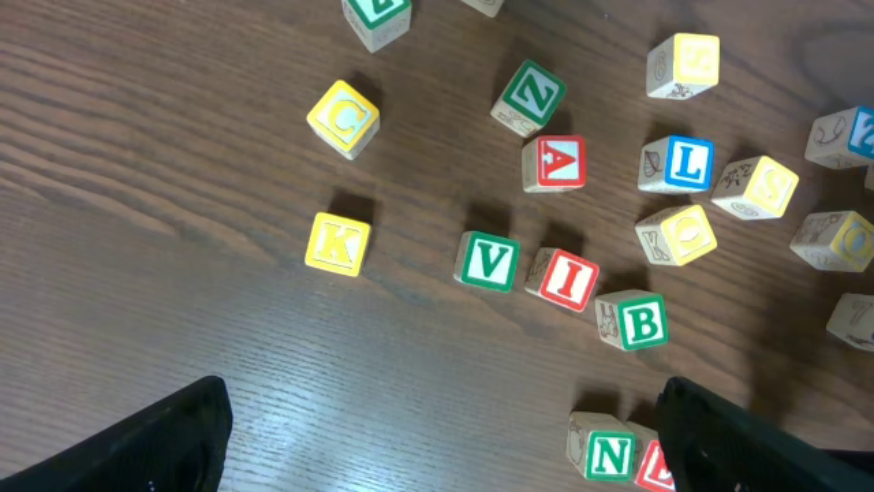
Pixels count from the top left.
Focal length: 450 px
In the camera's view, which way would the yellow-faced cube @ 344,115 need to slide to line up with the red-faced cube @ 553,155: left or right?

right

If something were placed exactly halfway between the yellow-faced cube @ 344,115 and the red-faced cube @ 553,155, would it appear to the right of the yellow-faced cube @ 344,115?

yes

